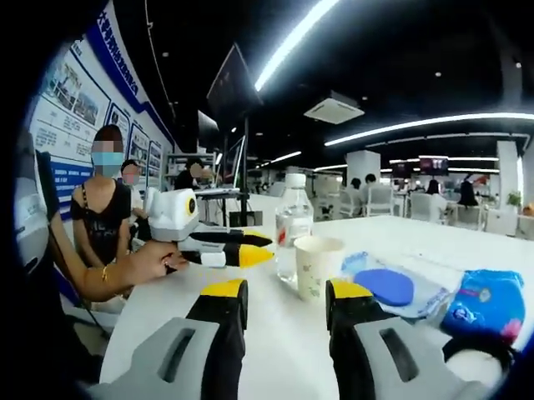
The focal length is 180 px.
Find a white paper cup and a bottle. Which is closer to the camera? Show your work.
White paper cup: pixel (319, 254), depth ≈ 19.5 cm
Bottle: pixel (295, 210), depth ≈ 26.3 cm
Comparison: 19.5 < 26.3
Closer: white paper cup
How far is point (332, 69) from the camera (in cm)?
213.9
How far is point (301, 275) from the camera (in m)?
0.212
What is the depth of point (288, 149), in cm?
534.3
